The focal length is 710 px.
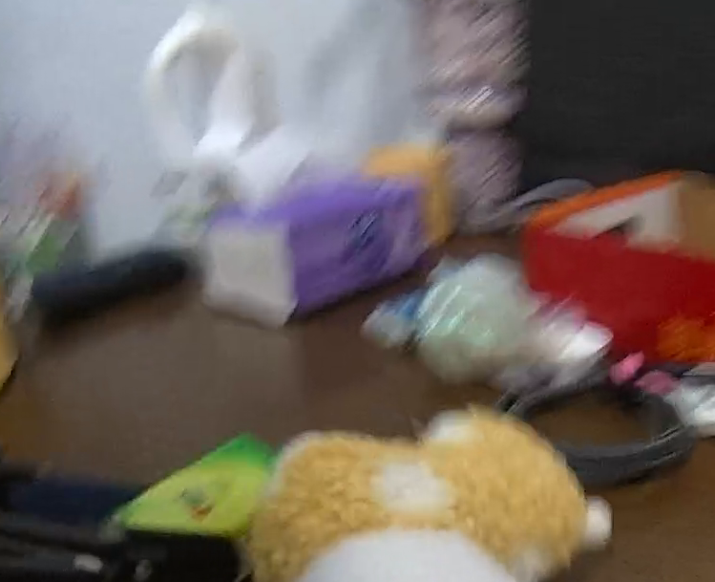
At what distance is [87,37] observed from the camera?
1688mm

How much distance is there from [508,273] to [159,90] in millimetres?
412

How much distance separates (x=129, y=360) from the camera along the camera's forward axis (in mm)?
460

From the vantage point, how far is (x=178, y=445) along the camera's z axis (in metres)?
0.345

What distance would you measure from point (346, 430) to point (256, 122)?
1.367 feet

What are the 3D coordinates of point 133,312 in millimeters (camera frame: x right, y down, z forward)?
(-180, 10, 555)

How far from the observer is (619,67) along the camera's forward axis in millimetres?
607

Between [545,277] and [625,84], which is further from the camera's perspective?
[625,84]

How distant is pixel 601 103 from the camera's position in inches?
24.72

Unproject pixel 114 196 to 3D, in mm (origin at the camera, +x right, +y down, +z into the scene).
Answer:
(-639, -275, 1805)

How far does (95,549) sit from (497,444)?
121 mm

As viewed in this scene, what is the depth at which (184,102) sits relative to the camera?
2.126 ft

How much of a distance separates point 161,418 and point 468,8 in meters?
0.542

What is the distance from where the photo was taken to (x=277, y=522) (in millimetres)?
182

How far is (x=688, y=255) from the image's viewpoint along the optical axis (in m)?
0.328

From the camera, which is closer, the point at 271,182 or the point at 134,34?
the point at 271,182

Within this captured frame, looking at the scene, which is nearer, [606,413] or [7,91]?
[606,413]

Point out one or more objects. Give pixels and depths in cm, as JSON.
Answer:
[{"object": "plush toy", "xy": [435, 560], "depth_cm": 14.0}]
